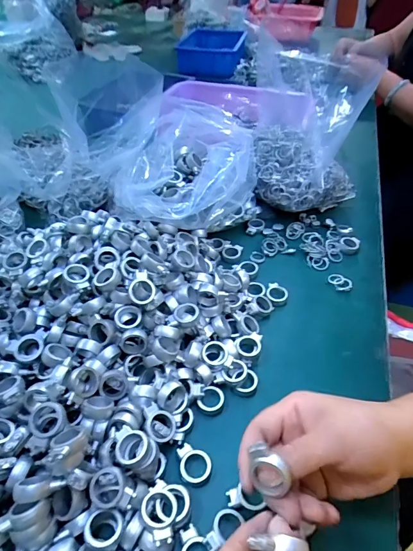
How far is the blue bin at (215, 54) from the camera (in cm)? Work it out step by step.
Endpoints: (176, 50), (244, 50)
Physical span ~ 19.5 cm
Span in the image = 244 - 176 = 68 px
Focal length ~ 360 px
Depth = focal length * physical span / span in the image = 360 * 19.5 / 68 = 103.2 cm
